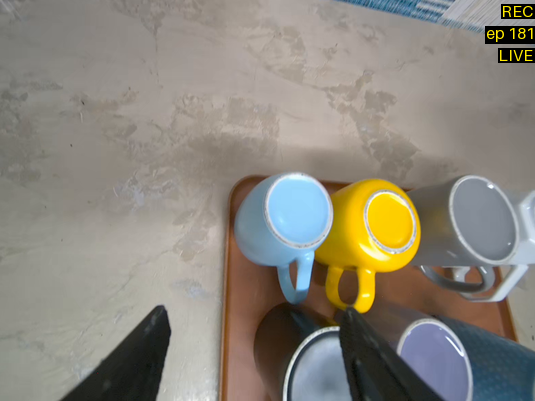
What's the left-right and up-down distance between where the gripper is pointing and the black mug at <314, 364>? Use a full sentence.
You point straight at the black mug at <314, 364> after moving 0.041 metres to the right and 0.085 metres down.
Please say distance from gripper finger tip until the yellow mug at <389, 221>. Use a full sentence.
The distance from the fingertips to the yellow mug at <389, 221> is 0.156 metres.
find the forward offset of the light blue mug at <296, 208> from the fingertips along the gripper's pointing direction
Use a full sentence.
Along the gripper's pointing direction, the light blue mug at <296, 208> lies ahead of the fingertips by 0.092 metres.
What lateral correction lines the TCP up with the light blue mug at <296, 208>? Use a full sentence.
With respect to the gripper tips, the lateral displacement of the light blue mug at <296, 208> is 0.033 metres to the right.
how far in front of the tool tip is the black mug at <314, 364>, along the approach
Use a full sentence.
Along the tool axis, the black mug at <314, 364> sits beyond the tool tip by 0.029 metres.
